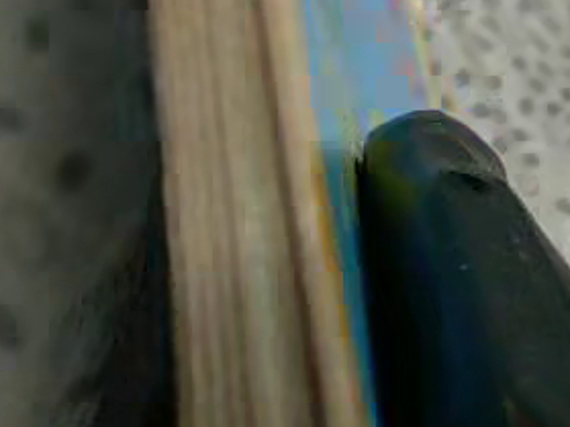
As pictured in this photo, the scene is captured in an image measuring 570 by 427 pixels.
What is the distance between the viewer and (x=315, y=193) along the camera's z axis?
0.215ft

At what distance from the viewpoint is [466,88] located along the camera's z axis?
0.210m

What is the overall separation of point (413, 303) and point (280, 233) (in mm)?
14

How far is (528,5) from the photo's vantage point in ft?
0.834

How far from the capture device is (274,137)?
65mm

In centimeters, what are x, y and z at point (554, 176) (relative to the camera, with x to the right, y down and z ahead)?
(7.0, -1.0, 21.8)

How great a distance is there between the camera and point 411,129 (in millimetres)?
88

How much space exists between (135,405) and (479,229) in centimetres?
3.1

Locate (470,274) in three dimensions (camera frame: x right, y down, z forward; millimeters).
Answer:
(15, 5, 67)

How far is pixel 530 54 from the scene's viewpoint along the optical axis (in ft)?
0.788

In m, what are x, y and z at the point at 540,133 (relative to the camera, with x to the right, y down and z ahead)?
(0.068, -0.022, 0.224)

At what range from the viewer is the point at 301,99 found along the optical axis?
0.219 feet

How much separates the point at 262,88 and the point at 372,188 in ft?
0.066

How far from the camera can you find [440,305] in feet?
0.223

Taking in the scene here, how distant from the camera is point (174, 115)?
0.222 ft

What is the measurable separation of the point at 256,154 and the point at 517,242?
24 mm
